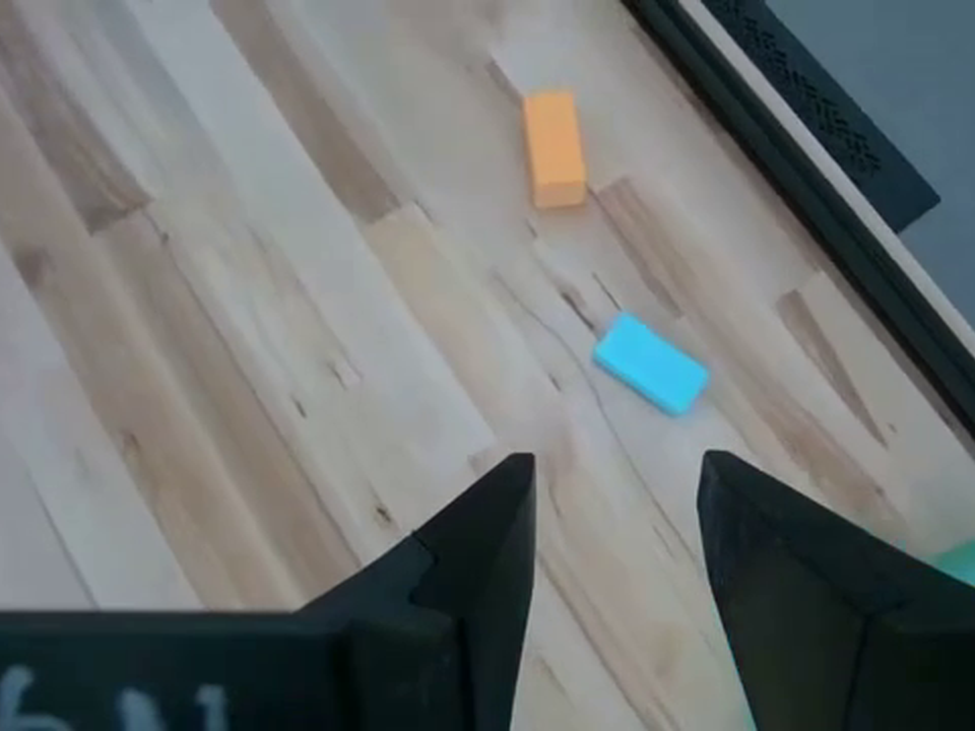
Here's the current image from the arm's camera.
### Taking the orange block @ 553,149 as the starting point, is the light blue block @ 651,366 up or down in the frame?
down

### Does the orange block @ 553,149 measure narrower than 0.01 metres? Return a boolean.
false

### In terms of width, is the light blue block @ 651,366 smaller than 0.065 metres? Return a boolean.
true

